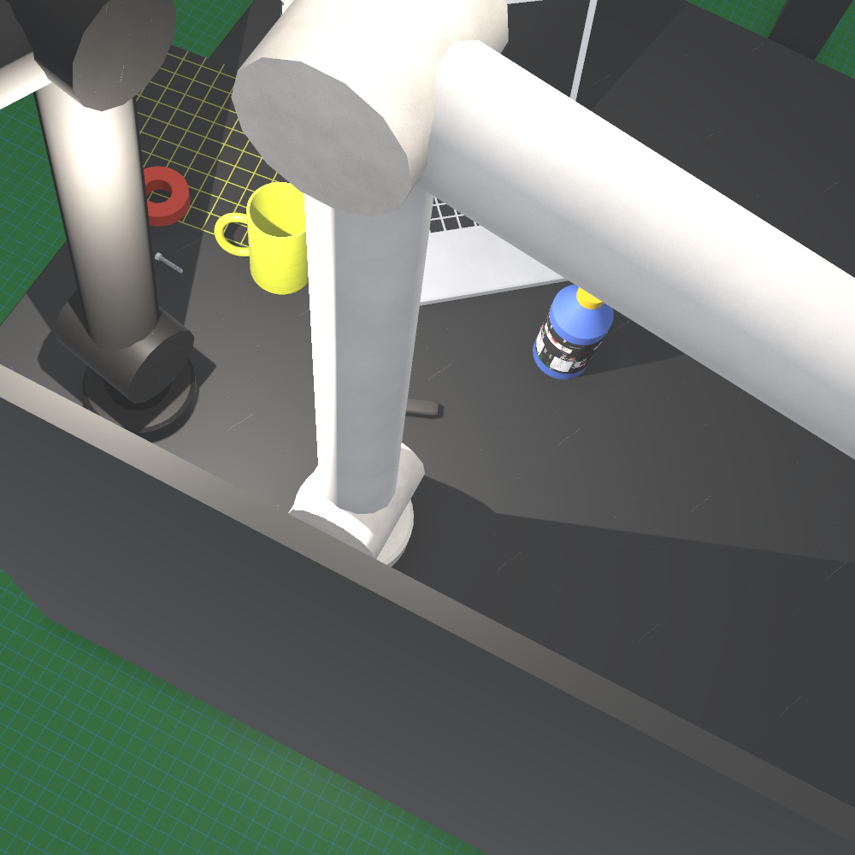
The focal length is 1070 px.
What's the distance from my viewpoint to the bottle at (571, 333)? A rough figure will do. 112cm
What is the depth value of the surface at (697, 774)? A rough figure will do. 70cm
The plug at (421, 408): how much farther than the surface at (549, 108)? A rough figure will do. 69cm
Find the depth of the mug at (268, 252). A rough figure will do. 114cm
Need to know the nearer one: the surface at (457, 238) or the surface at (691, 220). the surface at (691, 220)
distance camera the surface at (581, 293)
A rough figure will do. 109cm
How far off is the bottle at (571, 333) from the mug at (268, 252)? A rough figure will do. 33cm
